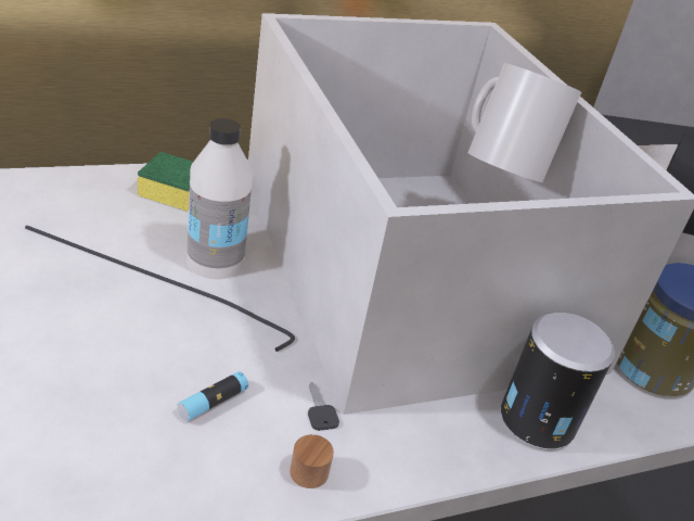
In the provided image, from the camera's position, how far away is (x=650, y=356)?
2.577ft

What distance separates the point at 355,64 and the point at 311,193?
25.5 centimetres

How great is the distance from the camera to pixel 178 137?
1265mm

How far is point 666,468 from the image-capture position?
194.7 cm

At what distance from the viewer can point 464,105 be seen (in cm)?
103.4

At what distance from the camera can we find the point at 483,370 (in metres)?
0.75

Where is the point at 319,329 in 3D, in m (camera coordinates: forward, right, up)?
(0.769, -0.027, -0.067)

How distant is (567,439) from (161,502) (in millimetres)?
363

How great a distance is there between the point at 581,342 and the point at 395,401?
0.583 feet

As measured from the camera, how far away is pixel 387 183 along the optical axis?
3.459 feet

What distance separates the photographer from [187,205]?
92.9 centimetres

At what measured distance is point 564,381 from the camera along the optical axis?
669 millimetres

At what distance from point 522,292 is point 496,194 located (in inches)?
12.50

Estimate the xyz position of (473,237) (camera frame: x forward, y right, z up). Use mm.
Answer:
(631, 102, 19)

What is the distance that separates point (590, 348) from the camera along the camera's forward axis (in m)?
0.68

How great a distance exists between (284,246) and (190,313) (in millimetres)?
132

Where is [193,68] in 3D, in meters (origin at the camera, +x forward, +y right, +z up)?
(1.202, -0.234, 0.292)
